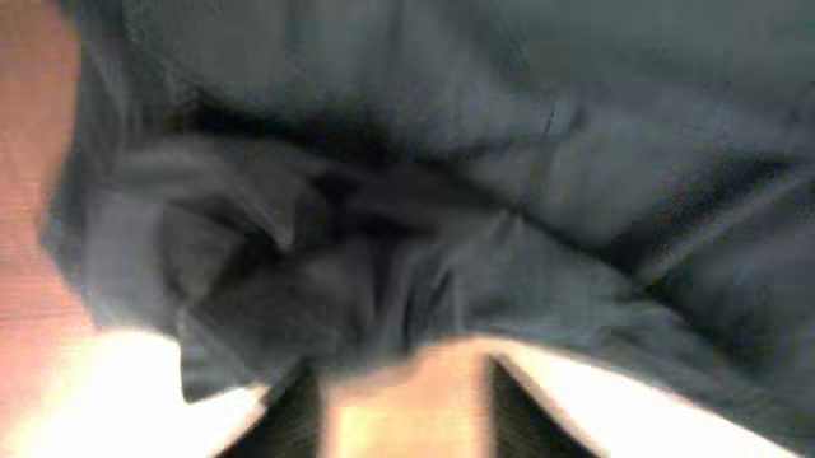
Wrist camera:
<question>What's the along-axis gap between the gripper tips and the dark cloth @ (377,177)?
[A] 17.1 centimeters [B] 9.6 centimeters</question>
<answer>B</answer>
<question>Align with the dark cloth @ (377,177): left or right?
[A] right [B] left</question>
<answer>B</answer>
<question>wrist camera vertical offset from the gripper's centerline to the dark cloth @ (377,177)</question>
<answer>up: 1.5 centimeters</answer>
